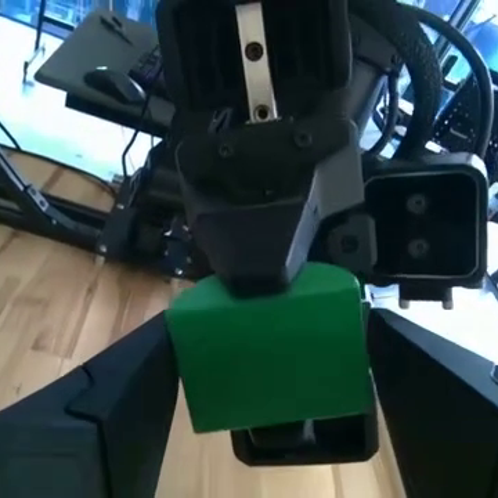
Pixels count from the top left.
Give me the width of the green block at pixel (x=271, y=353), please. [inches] around 1.5 in
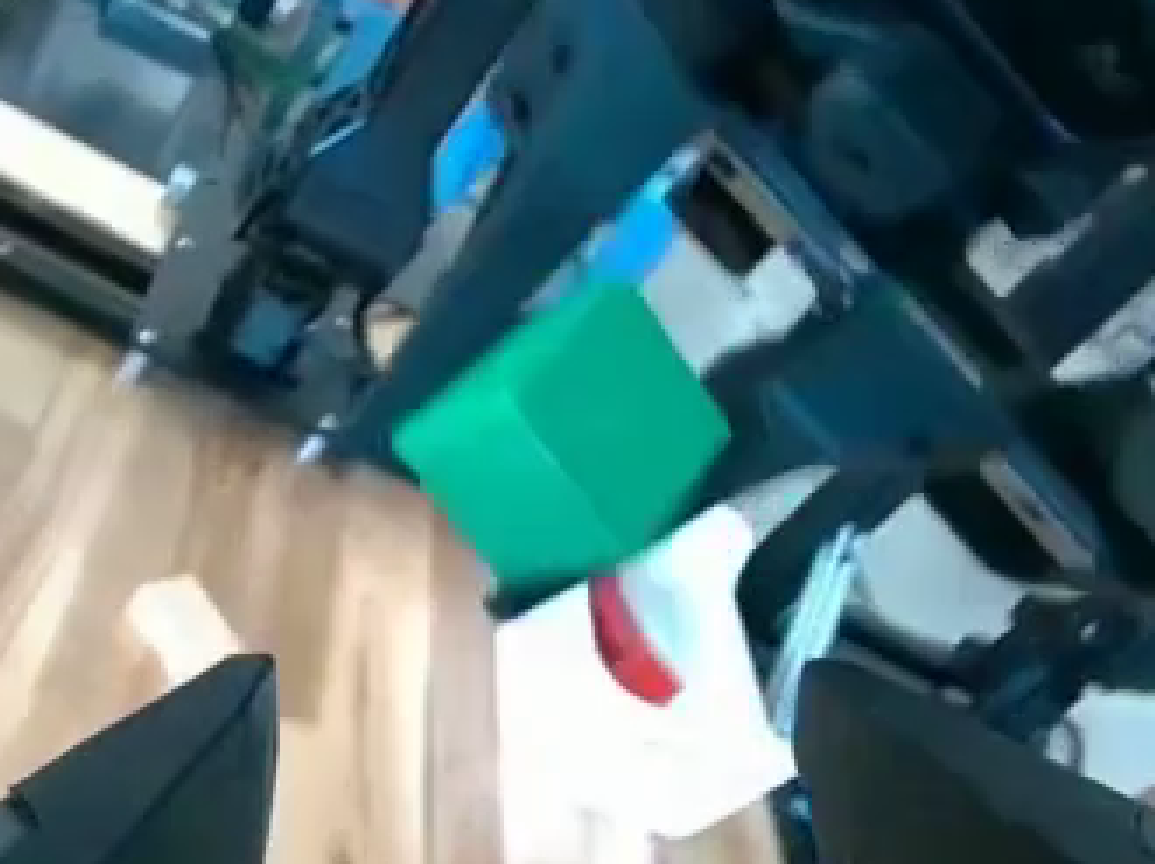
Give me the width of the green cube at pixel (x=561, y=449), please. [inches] around 1.6 in
